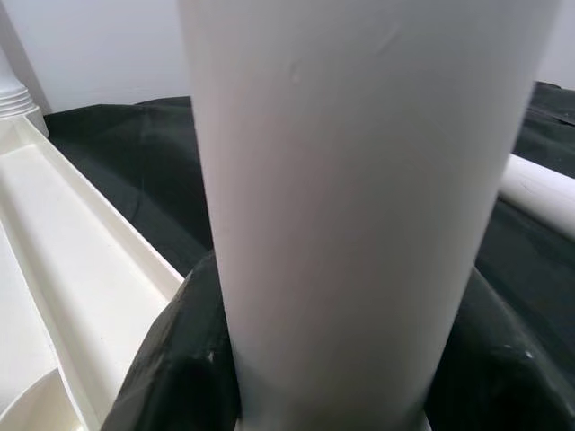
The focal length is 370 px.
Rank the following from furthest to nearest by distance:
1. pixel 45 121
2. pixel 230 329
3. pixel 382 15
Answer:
pixel 45 121, pixel 230 329, pixel 382 15

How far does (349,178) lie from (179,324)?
0.116 feet

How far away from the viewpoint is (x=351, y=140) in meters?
0.044

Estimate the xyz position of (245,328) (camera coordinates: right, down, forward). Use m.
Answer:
(-0.007, 0.018, 0.056)

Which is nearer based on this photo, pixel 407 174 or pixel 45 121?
pixel 407 174

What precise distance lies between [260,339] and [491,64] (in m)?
0.048

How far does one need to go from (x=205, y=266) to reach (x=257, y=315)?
2.0cm

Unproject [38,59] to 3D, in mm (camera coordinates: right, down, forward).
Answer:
(-281, -170, 406)

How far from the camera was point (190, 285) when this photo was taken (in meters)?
0.065

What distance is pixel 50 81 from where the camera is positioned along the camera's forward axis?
1.371 feet

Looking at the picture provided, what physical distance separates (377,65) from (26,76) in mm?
501

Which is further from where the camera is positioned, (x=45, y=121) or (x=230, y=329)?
(x=45, y=121)

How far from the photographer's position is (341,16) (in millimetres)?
39

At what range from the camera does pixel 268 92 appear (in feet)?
0.144

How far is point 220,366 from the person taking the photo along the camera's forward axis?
0.056 m

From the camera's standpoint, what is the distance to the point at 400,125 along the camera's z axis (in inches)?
1.71

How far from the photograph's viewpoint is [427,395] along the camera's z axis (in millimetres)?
61

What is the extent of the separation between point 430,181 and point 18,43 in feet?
1.643

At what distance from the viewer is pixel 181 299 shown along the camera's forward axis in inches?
2.49

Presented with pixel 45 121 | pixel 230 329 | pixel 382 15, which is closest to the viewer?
pixel 382 15

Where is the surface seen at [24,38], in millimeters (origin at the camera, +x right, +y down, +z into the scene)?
(-286, -188, 394)

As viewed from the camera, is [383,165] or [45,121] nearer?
[383,165]
